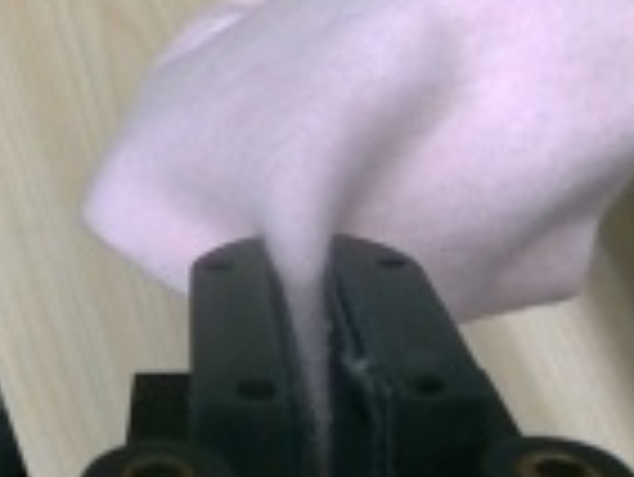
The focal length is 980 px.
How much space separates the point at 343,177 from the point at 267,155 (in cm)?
1.0

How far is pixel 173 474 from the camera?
72 mm

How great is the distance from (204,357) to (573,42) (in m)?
0.07

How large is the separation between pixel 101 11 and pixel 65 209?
6.0 cm

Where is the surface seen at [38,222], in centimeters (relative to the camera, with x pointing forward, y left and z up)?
(27.8, 8.1, 0.5)

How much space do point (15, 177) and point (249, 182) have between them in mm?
173

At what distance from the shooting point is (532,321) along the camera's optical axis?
247 mm

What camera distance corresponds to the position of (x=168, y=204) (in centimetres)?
14.9

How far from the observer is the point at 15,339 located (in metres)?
0.27

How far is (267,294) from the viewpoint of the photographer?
0.10 m

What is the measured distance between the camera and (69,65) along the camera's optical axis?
284 mm

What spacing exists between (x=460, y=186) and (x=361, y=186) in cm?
1.4

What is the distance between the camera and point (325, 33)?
0.13 meters

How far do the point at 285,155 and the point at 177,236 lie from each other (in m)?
0.03

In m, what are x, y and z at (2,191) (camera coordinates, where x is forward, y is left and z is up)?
(0.282, 0.094, 0.014)

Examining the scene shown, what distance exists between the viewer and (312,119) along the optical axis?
0.398 ft

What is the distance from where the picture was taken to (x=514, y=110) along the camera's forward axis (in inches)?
5.08

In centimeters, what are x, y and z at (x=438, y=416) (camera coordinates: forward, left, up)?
(7.8, -0.9, -1.4)
